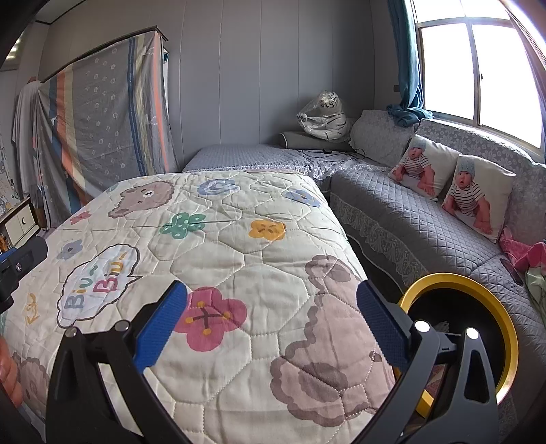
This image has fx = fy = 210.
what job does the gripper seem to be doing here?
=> maybe making or tidying the bed
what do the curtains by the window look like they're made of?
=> they look like they're made of fabric.
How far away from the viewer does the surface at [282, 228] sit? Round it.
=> 13 inches
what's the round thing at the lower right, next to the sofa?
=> it looks like a black bin or basket with a yellow rim.
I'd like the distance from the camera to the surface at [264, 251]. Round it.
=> 11 inches
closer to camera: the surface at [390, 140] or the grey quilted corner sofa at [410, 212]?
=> the grey quilted corner sofa at [410, 212]
